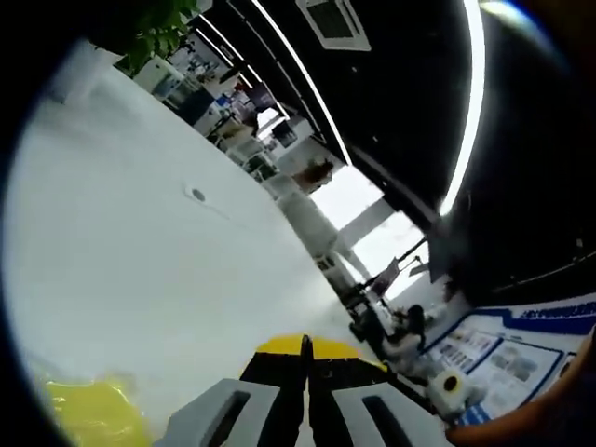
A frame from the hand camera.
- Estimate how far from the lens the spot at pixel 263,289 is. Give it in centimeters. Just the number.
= 39.9
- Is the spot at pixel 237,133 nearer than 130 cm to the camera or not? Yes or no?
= No
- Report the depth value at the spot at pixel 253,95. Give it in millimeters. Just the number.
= 2333
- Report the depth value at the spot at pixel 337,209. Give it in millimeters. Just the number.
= 5183
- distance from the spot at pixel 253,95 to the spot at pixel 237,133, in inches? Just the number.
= 31.5
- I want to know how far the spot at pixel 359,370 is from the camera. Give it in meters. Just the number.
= 0.067
